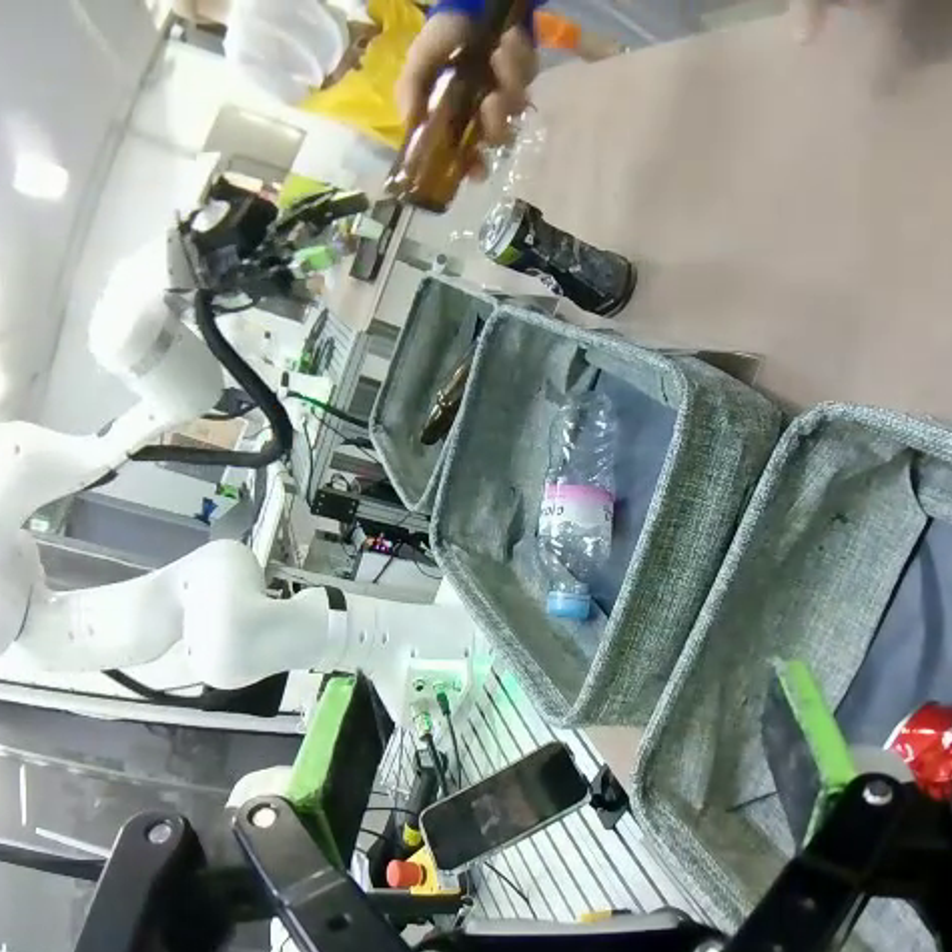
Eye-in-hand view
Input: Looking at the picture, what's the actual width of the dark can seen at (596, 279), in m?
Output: Approx. 0.046 m
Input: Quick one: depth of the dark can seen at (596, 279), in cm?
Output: Approx. 59.7 cm
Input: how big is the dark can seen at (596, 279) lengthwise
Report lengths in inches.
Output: Approx. 5.6 in
